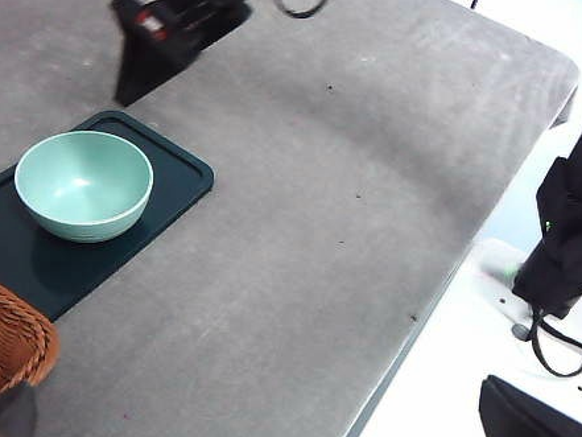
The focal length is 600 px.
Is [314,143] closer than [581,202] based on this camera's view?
No

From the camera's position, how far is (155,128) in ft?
2.273

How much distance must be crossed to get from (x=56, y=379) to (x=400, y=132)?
1.649ft

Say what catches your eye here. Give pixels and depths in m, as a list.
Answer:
- desk [264, 266]: 0.584 m

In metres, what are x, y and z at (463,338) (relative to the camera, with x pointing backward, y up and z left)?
(-0.573, -0.114, -0.164)

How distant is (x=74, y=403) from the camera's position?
457mm

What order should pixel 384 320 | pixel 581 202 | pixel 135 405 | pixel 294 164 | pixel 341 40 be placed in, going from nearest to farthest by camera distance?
1. pixel 135 405
2. pixel 581 202
3. pixel 384 320
4. pixel 294 164
5. pixel 341 40

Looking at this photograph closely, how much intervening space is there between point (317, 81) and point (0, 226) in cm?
44.2

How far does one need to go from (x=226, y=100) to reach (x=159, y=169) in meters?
0.153

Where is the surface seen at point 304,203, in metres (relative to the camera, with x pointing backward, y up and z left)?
(-0.653, 0.016, -0.014)

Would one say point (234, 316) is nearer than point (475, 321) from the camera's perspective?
Yes

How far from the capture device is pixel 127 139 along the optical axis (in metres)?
0.669

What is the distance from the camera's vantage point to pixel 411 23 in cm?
95.9

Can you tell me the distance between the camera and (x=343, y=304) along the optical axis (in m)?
0.570

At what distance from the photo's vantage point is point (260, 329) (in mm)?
534

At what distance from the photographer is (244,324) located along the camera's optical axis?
534 millimetres

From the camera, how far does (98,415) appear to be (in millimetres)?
454

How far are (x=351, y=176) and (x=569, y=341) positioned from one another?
11.07 inches
